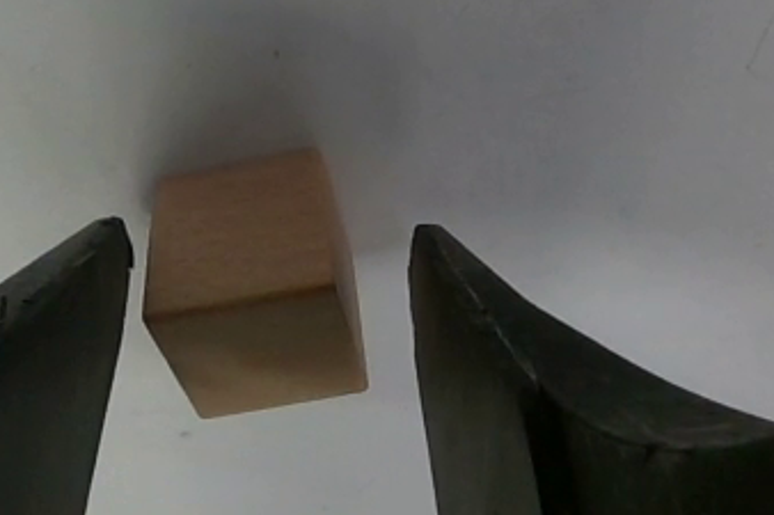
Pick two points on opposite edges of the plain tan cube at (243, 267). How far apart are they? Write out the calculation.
Physical span ≈ 4.0 cm
Endpoints: (226, 169), (268, 405)
Span in the image = √((268 - 226)² + (405 - 169)²) = 240 px
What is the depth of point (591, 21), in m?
0.139
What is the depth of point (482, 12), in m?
0.137
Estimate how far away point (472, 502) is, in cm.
9.3
